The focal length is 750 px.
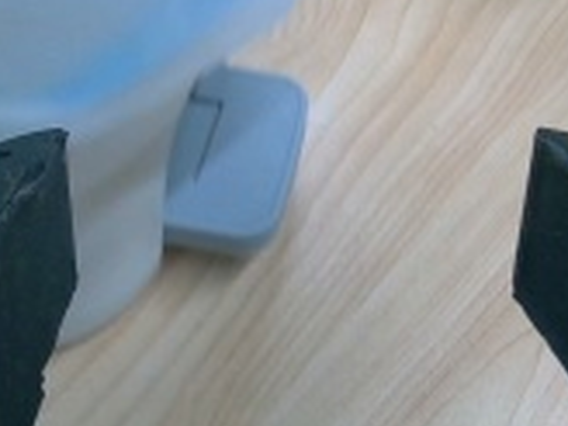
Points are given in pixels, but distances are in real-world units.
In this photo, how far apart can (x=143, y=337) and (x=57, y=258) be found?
0.450ft

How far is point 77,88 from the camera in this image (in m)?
0.135

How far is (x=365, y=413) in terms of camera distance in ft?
0.743

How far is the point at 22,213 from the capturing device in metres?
0.088

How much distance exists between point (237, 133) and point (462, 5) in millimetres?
152

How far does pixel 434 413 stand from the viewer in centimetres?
22.9

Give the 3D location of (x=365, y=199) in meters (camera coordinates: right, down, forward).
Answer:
(0.029, -0.005, 0.273)

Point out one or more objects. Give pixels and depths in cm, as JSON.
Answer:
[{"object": "pedal", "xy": [237, 157], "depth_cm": 23.8}]

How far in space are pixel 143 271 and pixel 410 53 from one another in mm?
159

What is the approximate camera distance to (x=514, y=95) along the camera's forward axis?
311 millimetres

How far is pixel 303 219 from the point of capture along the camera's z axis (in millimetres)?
265

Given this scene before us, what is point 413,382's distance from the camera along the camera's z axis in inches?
9.21

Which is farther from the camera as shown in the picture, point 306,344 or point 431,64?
point 431,64

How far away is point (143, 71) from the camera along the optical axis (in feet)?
0.461

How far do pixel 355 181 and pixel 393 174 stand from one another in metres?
0.015

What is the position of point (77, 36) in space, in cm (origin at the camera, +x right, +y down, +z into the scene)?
(-3.6, -3.0, 12.7)

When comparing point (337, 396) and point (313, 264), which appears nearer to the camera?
point (337, 396)

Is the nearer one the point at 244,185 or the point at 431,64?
the point at 244,185
